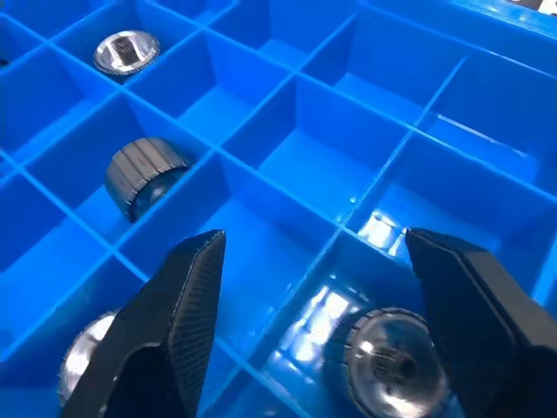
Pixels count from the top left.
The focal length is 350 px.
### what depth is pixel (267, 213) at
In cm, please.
14.0 cm

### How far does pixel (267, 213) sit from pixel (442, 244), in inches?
2.9 in

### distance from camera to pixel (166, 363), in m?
0.061 m

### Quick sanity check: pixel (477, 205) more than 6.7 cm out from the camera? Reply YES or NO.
YES

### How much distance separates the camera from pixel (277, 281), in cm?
13.5 cm

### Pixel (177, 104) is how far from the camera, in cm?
17.5 cm

